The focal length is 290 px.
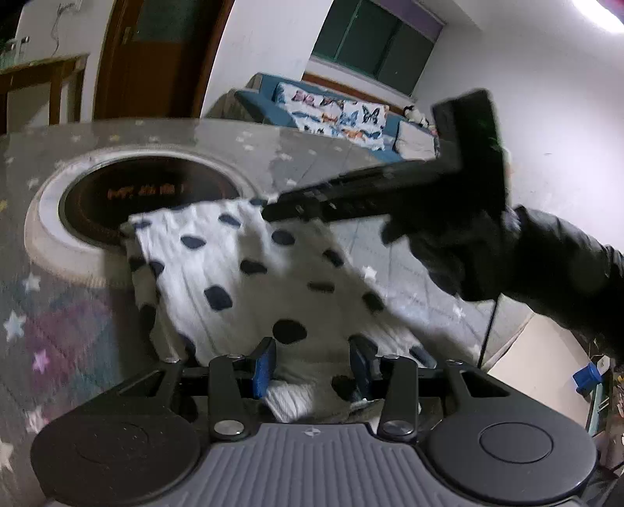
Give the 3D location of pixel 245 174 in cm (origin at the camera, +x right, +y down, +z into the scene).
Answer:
(-10.6, -15.3, 41.2)

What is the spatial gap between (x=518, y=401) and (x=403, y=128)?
3167mm

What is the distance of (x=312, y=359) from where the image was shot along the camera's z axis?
0.530 feet

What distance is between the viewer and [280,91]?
6.132 ft

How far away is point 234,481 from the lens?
4.4cm

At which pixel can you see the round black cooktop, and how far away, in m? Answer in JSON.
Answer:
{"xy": [148, 195], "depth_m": 0.298}

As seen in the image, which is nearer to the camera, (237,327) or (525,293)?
(237,327)

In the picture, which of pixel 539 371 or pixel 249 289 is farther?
pixel 539 371

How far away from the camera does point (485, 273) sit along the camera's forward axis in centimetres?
22.4

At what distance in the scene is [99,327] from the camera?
0.162 m

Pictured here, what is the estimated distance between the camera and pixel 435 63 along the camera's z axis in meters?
2.864

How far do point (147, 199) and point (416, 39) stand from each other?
13.401 feet

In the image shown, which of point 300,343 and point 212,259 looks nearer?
point 300,343

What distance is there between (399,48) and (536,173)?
2.233 metres

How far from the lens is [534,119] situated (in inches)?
81.81

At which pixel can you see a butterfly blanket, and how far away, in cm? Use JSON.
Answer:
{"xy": [335, 113], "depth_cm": 216.1}

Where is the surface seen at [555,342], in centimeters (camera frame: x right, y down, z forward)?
(221.2, 61.6, 194.3)

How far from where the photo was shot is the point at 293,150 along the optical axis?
1.861 ft

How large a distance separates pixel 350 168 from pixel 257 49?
190.2cm
